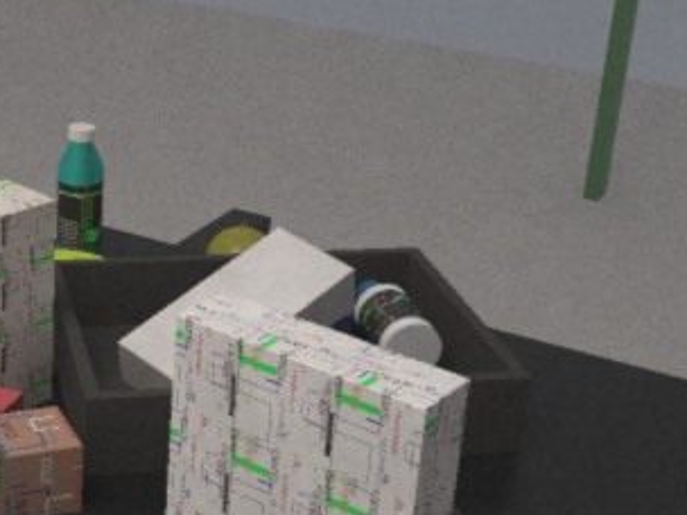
- pixel column 292, row 301 camera distance: 1.4 m
- farther target (pixel column 91, row 290, pixel column 14, row 448): pixel column 91, row 290
- the bottle at column 394, row 321 camera range: 1.5 m
- depth of pixel column 468, row 491: 1.3 m
